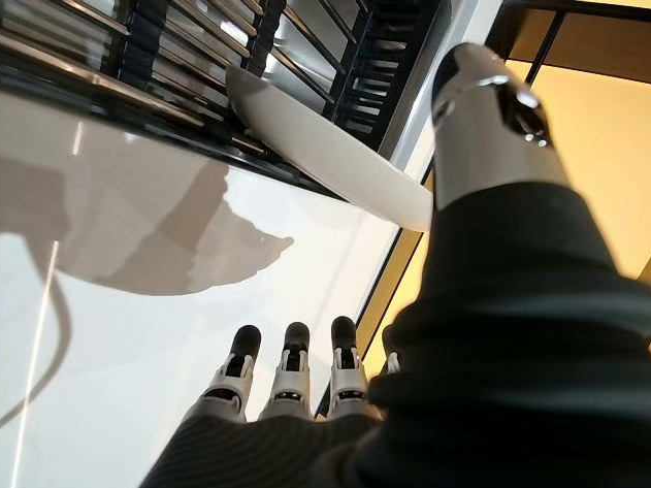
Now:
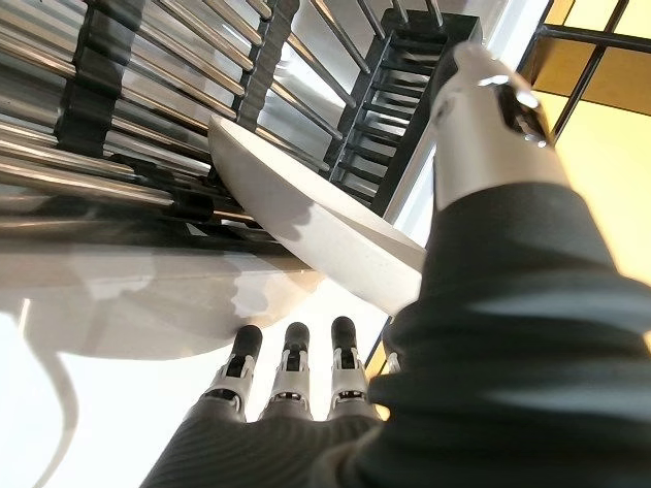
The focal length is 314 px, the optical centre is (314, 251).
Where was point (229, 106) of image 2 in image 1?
[238, 66]
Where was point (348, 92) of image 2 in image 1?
[338, 60]
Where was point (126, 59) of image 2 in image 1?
[162, 23]
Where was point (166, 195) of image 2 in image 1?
[198, 119]
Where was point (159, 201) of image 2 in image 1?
[194, 122]
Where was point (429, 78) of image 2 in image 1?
[407, 45]
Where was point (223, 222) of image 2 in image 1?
[238, 149]
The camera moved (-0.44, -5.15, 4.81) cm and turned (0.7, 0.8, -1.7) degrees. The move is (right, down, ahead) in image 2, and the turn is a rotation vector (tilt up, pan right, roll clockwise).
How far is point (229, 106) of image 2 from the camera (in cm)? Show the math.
In image 1: (238, 66)
Lens distortion: small
With the camera's turn undone = (238, 66) rotated by (-0.7, -0.8, 1.7) degrees = (239, 68)
Shift in y = 68 - 106 = -38 px
Pixels from centre = 68 - 251 = -183 px
Depth = (focal length * move down - pixels from centre * move ahead) / shift = (314 * (-5.15) - (-183) * 4.81) / (-38) = (-1617.1 - (-880.23)) / (-38) = -736.87 / (-38) = 19.4 cm
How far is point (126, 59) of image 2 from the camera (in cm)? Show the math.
In image 1: (162, 23)
Lens distortion: small
With the camera's turn undone = (162, 23) rotated by (-0.7, -0.8, 1.7) degrees = (165, 23)
Shift in x = 165 - 126 = 39 px
Pixels from centre = 165 - 314 = -149 px
Depth = (focal length * move right - pixels from centre * move ahead) / shift = (314 * (-0.44) - (-149) * 4.81) / 39 = (-138.16 - (-716.69)) / 39 = 578.53 / 39 = 14.8 cm
